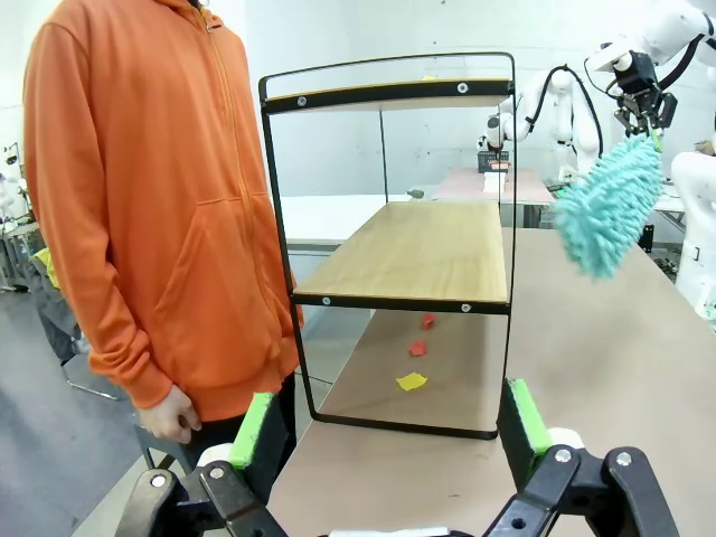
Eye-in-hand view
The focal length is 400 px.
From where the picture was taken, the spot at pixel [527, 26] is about 271.2 cm away.
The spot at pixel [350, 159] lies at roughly 326.7 cm from the camera.
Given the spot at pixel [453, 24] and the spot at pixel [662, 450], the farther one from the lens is the spot at pixel [453, 24].
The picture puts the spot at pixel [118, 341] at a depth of 42.9 cm.
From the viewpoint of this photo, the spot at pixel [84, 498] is 117.6 cm away.
